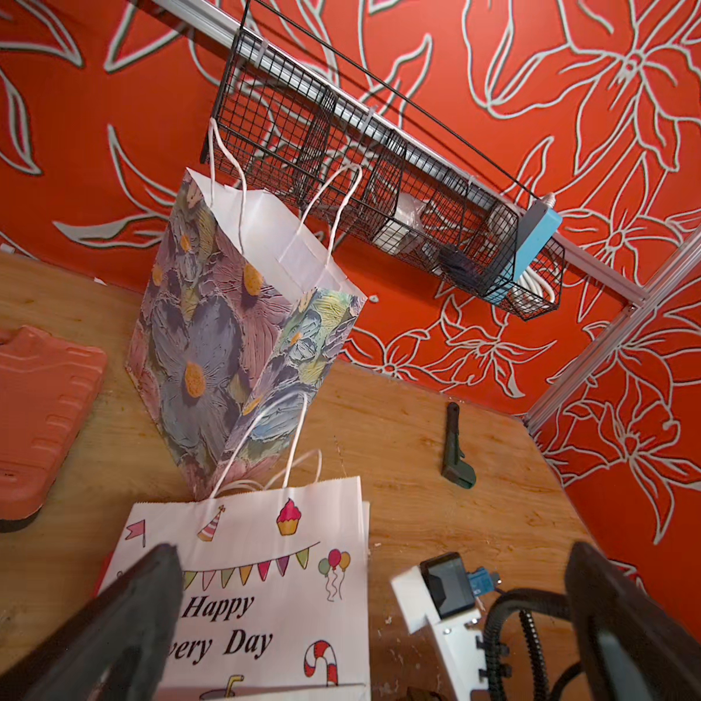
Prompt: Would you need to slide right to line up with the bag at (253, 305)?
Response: no

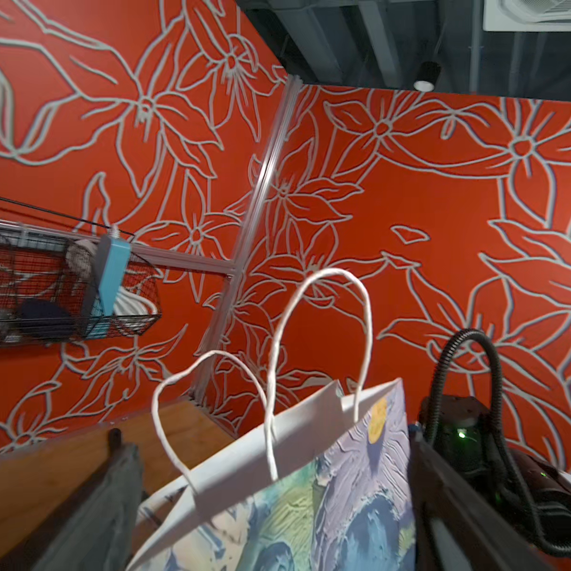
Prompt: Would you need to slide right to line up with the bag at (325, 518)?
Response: yes

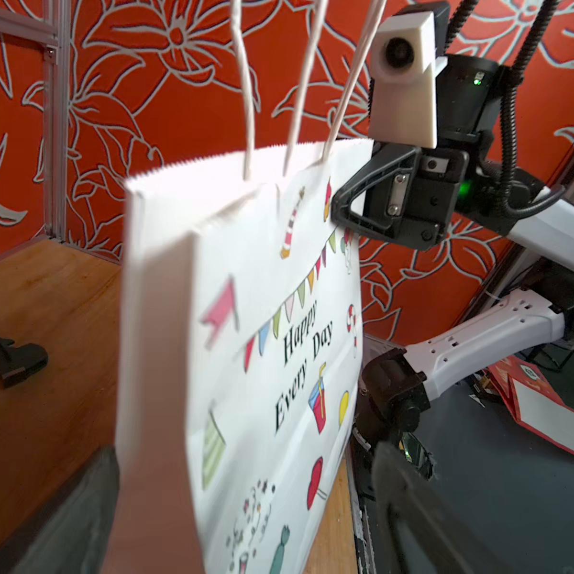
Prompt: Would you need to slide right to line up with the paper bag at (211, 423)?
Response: no

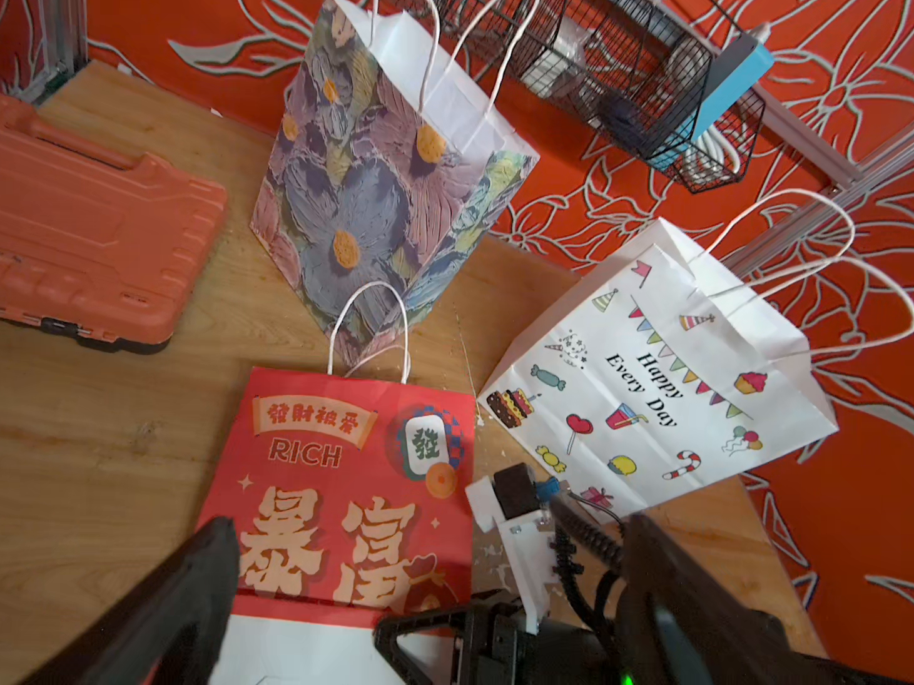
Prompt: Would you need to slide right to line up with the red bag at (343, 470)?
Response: no

